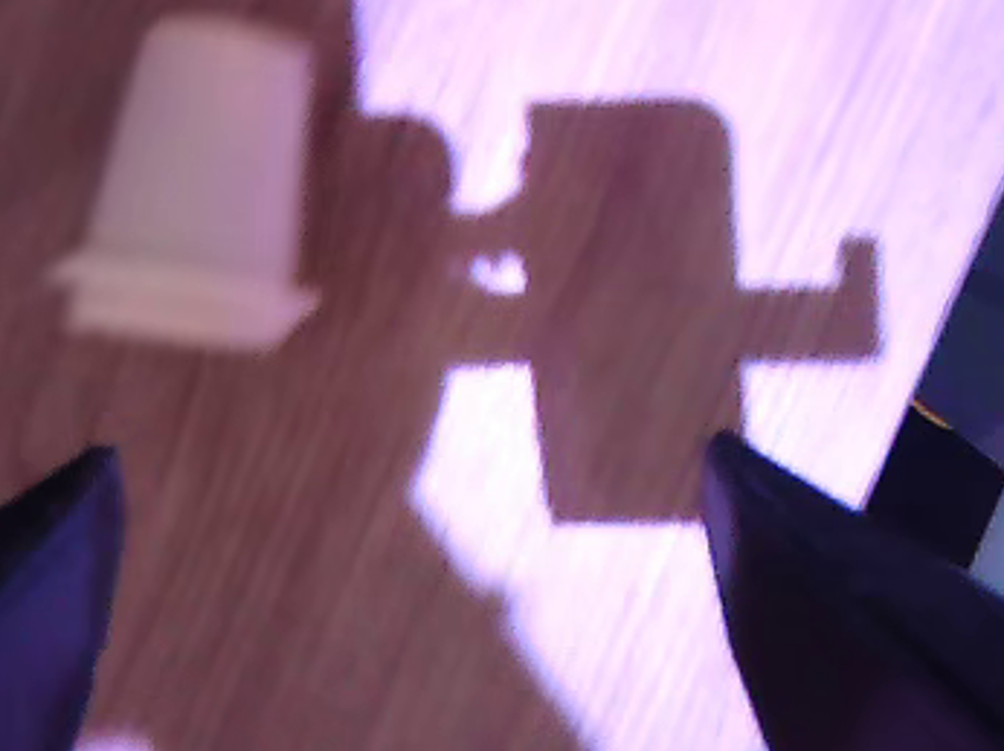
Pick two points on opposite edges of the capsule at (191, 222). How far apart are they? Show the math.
True size ≈ 5.2 cm
Opposite edges: (177, 344), (215, 19)
Apparent size = √((215 − 177)² + (344 − 19)²) = 327 px
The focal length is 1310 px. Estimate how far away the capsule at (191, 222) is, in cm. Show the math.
Distance = focal length × true size ÷ apparent size = 1310 × 5.2 ÷ 327 = 20.8 cm
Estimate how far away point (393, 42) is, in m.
0.20
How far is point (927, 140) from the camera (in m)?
0.20
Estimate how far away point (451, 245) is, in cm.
20.5
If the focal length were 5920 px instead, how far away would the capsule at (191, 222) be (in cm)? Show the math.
Distance = focal length × true size ÷ apparent size = 5920 × 5.2 ÷ 327 = 94.1 cm
